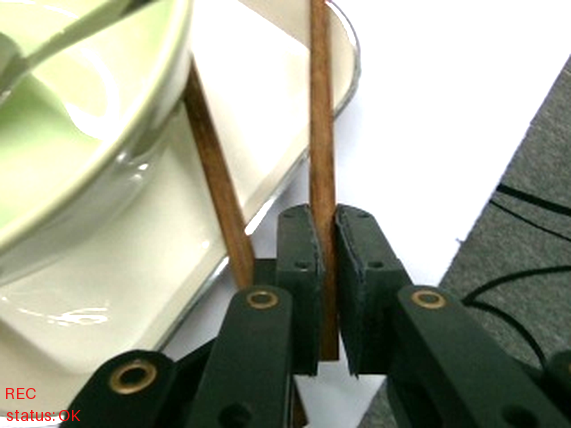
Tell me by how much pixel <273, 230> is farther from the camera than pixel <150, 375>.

roughly 0.065 meters

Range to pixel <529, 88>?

roughly 0.148 meters

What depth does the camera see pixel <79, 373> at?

roughly 0.106 meters

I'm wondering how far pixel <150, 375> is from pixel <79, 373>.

roughly 0.066 meters

